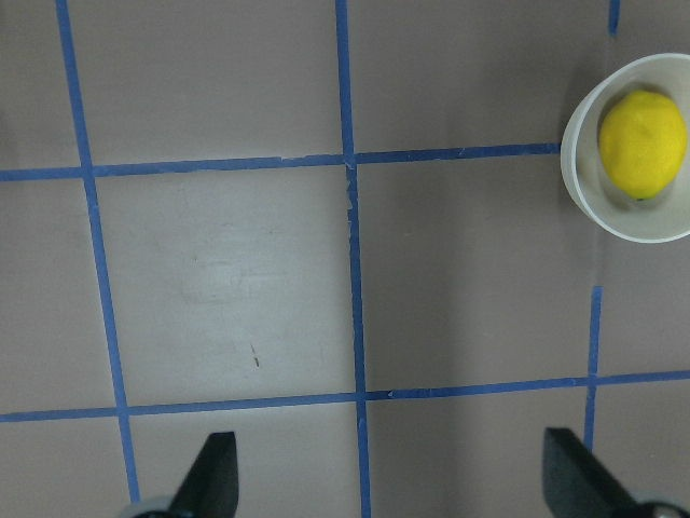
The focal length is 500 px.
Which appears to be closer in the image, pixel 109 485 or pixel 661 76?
pixel 661 76

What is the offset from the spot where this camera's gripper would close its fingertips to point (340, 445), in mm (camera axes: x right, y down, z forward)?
(-22, 137, 361)

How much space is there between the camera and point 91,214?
1.517ft

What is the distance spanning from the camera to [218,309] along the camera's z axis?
48.6 cm

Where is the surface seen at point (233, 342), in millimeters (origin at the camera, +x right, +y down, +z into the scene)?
(-115, 84, 494)

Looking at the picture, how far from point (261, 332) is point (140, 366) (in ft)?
0.410

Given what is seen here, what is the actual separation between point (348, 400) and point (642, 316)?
31.0 centimetres

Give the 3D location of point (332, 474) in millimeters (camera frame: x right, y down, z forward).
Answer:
(-18, 229, 528)

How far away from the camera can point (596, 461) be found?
0.407 ft

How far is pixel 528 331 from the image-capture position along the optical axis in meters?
0.504

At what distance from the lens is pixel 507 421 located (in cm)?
52.3

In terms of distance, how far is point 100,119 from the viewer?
17.54 inches

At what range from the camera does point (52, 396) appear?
0.497m

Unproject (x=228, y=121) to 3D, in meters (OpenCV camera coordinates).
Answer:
(-0.110, -0.123, 0.450)

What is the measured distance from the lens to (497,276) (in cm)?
49.1

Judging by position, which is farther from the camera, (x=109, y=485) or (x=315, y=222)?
(x=109, y=485)

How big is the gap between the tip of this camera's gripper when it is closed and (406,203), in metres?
0.334

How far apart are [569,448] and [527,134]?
0.388 metres

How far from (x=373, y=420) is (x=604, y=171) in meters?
0.334

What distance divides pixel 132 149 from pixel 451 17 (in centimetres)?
30.9

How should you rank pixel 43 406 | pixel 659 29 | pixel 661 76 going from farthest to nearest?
pixel 43 406 > pixel 659 29 > pixel 661 76

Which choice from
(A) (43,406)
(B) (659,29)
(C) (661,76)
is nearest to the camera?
(C) (661,76)

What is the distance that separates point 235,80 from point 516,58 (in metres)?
0.253

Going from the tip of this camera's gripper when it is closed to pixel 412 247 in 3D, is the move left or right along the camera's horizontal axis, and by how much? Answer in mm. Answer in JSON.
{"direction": "right", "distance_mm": 49}

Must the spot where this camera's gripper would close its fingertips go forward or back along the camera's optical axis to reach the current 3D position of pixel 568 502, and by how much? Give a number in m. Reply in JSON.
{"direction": "back", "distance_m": 0.033}

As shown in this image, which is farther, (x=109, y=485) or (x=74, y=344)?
(x=109, y=485)

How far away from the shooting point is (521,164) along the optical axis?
1.541ft
